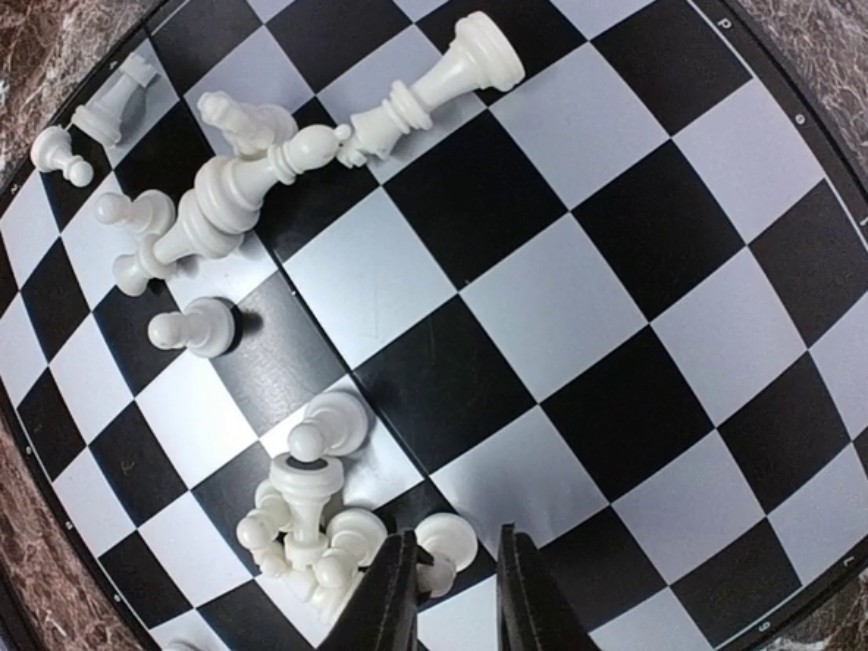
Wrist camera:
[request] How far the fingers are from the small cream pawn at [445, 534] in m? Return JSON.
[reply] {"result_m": 0.018}
